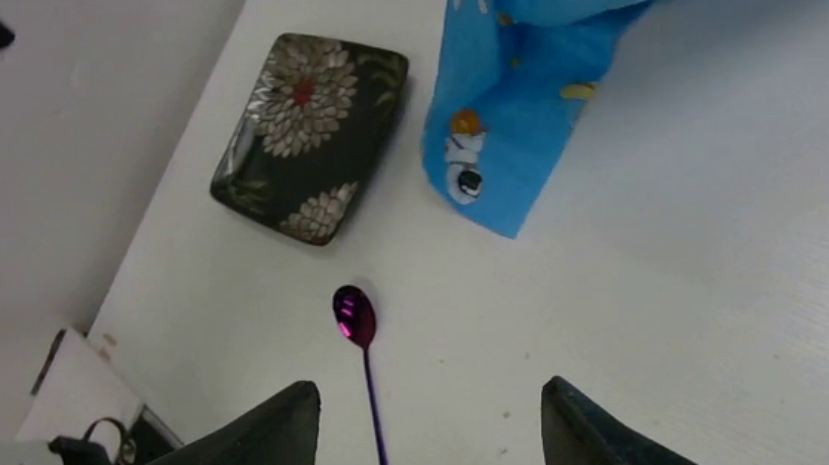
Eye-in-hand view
Q1. How far away along the pointing direction is the purple spoon at pixel <355, 316> from the gripper fingertips (cm)? Digits only.
A1. 23.7

Q2. Is the blue cloth at pixel <537, 21> located at the right of the gripper, in this picture? (yes/no)
A2. Yes

Q3. How far in front of the end effector tip, along its axis, is the blue cloth at pixel <537, 21> (cm)? Digits only.
A3. 34.9

